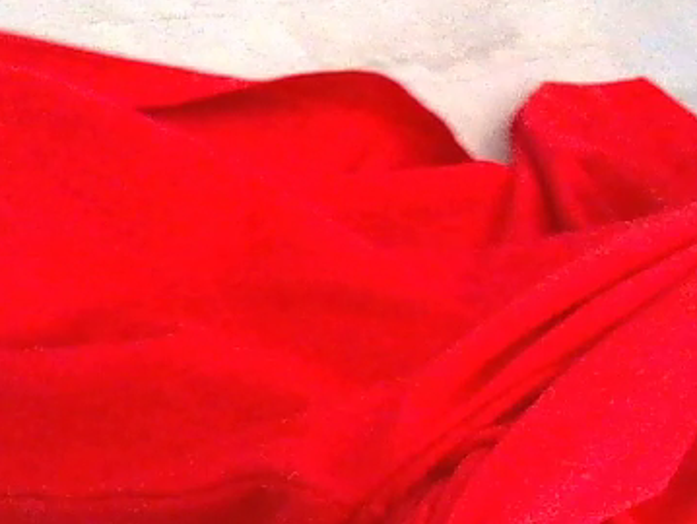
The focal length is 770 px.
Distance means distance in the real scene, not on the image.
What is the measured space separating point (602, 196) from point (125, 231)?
225 mm

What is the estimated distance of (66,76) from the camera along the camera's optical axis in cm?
26.4

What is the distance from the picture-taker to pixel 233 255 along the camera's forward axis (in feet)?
0.753

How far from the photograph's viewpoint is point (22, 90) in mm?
214

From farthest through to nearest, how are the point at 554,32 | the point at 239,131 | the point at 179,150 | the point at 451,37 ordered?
the point at 554,32 → the point at 451,37 → the point at 239,131 → the point at 179,150

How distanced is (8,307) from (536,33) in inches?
14.12

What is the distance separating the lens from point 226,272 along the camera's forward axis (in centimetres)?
22.8

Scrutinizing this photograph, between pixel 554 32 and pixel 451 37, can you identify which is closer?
pixel 451 37

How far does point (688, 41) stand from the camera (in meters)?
0.564

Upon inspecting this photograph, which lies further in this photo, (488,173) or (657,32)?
(657,32)

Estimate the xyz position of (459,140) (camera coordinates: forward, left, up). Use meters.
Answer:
(0.338, -0.049, 0.053)

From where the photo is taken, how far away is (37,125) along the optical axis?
21.4cm

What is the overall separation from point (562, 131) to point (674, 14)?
27.6cm

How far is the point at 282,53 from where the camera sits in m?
0.340

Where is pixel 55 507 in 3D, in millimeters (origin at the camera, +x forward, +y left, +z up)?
(158, 60, -51)

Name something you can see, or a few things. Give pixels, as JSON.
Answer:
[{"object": "t-shirt", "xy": [296, 348]}]

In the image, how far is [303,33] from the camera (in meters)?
0.354

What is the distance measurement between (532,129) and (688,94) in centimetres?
22.8
